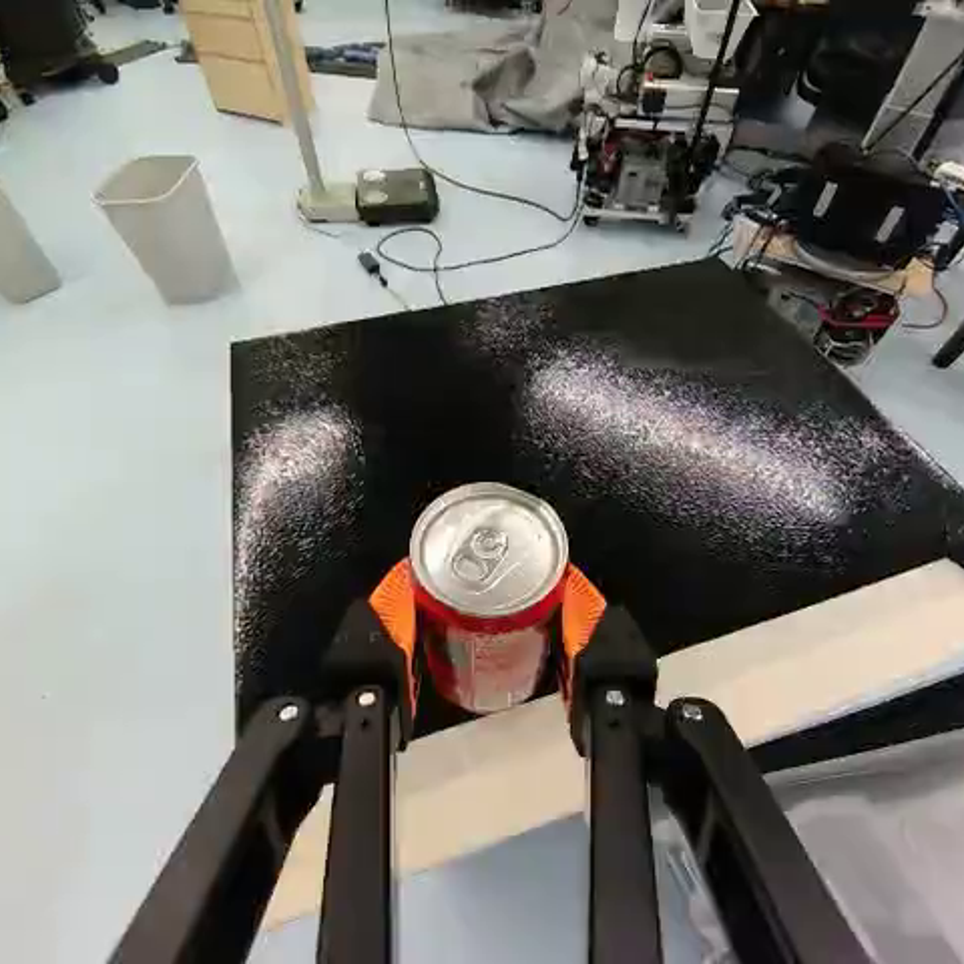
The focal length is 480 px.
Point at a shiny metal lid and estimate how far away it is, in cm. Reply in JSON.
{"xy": [487, 543], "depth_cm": 17.4}
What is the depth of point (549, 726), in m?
0.236
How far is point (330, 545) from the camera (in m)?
0.295
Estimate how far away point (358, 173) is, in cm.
222.2
